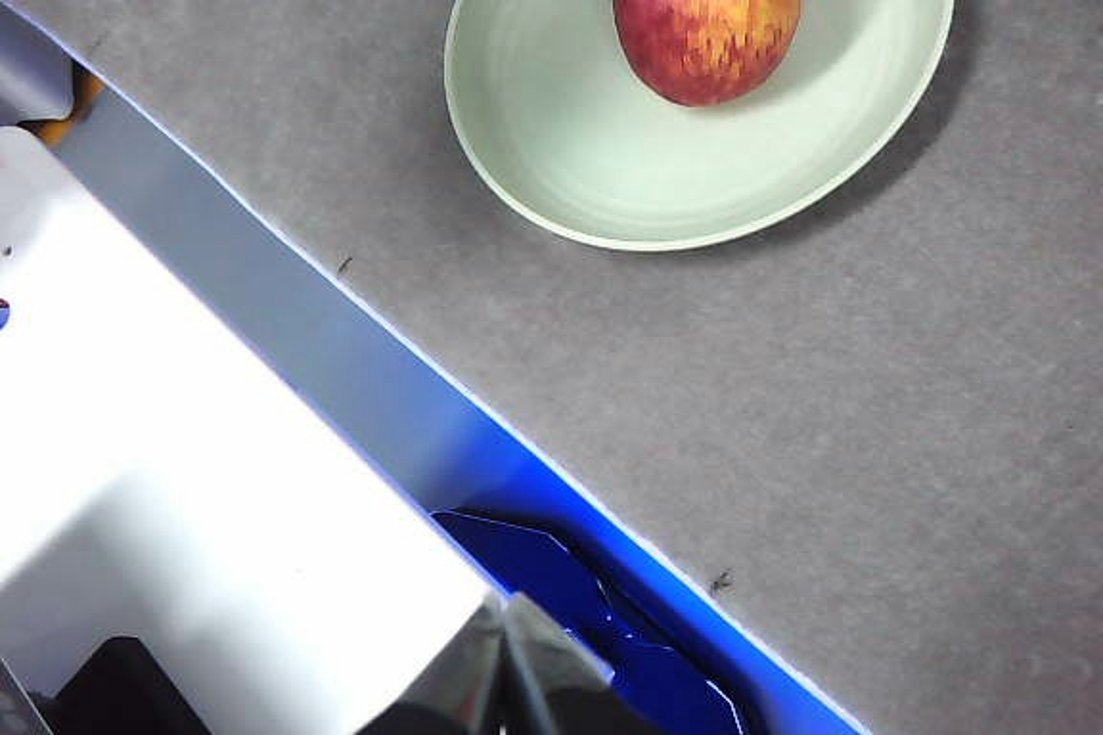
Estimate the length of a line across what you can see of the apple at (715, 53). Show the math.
Actual size ≈ 6.0 cm
Edge pixels: (625, 53), (786, 53)
Apparent size = 786 − 625 = 161 px
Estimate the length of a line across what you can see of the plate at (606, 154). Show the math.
Actual size ≈ 17.4 cm
Edge pixels: (454, 126), (900, 126)
Apparent size = 900 − 454 = 446 px
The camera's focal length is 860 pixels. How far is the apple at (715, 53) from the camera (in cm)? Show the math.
Depth = focal length × actual size ÷ apparent size = 860 × 6.0 ÷ 161 = 32.0 cm
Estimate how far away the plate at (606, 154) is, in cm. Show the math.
Depth = focal length × actual size ÷ apparent size = 860 × 17.4 ÷ 446 = 33.6 cm
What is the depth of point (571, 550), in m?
1.054
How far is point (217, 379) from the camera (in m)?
0.403
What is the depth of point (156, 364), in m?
0.416
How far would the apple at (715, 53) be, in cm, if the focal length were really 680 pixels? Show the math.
Depth = focal length × actual size ÷ apparent size = 680 × 6.0 ÷ 161 = 25.3 cm
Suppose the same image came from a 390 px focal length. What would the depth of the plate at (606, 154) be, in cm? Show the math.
Depth = focal length × actual size ÷ apparent size = 390 × 17.4 ÷ 446 = 15.2 cm
